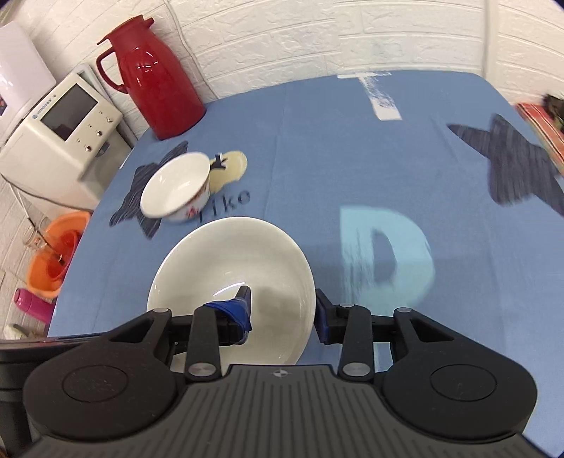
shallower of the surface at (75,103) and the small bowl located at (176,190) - the small bowl located at (176,190)
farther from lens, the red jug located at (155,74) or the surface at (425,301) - the red jug located at (155,74)
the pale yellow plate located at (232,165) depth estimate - 0.403 m
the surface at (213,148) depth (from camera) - 0.450 m
